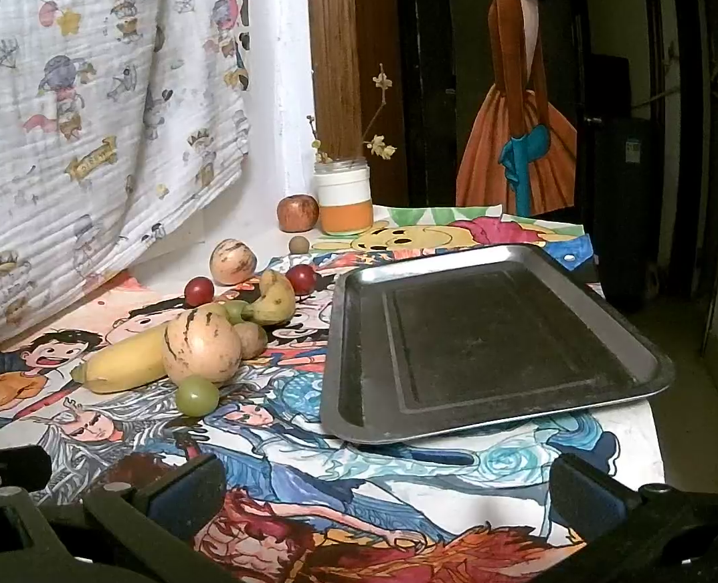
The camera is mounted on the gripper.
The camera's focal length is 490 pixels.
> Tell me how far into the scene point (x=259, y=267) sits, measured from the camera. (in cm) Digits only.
61.7
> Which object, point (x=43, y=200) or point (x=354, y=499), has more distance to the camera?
point (x=43, y=200)
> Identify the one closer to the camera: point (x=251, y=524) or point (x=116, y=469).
point (x=251, y=524)
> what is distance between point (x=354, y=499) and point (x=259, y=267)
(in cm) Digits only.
43.9
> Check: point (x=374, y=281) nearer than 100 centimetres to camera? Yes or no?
yes
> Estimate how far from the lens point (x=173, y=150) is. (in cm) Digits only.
57.1
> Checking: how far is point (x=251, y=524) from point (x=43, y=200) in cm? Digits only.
37.3
